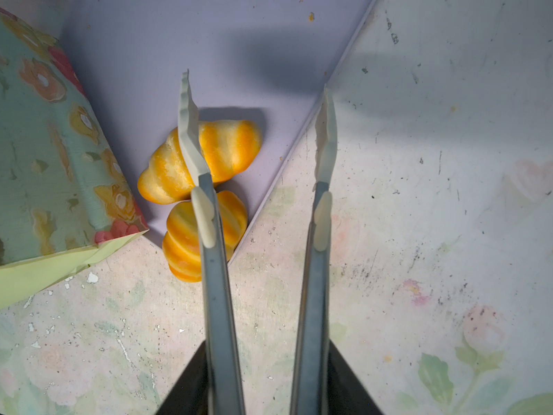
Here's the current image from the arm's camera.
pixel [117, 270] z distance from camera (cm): 27
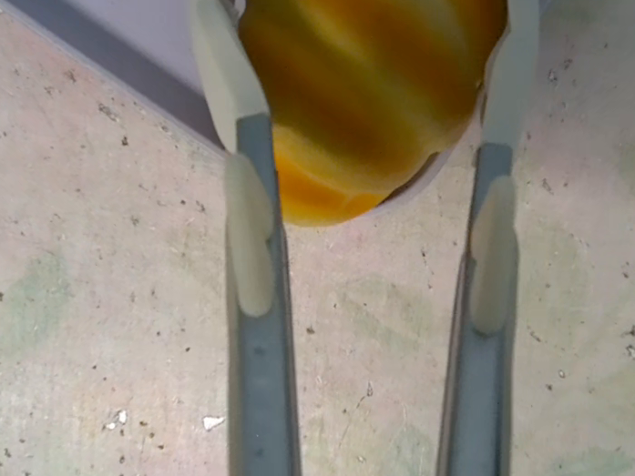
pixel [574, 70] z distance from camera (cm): 19
